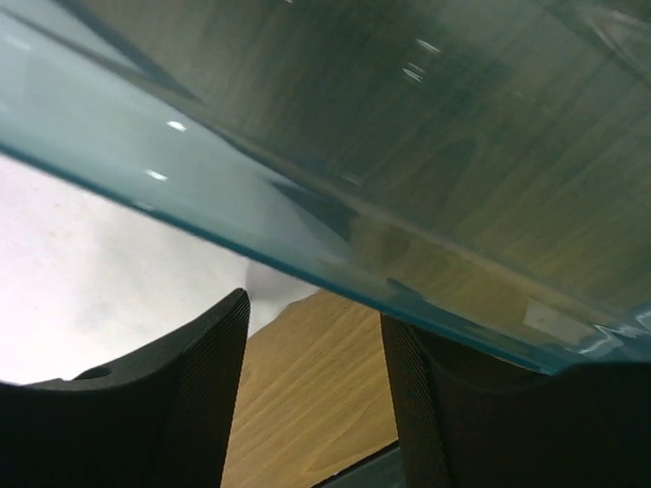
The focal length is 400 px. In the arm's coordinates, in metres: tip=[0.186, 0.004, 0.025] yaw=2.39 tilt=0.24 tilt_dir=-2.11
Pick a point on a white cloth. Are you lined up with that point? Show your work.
White cloth: pixel (100, 279)
Going straight down, the gripper lands at: (315, 268)
Error right in the image ≈ -0.091 m
Error up in the image ≈ -0.005 m
Image right, in the arm's axes = (cos(yaw), sin(yaw)) = (cos(2.39), sin(2.39)) = (-0.731, 0.683)
Image up, in the arm's axes = (-sin(yaw), cos(yaw)) = (-0.683, -0.731)
Move = error right × image right + error up × image up = -0.091 × (-0.731, 0.683) + (-0.005) × (-0.683, -0.731) = (0.070, -0.058) m
Goal = tip + move = (0.186, 0.004) + (0.070, -0.058) = (0.256, -0.054) m
Distance to move = √(0.070² + (-0.058)²) = 0.091 m
Lined up (within 0.02 m)? 0.091 ≥ 0.02, so no
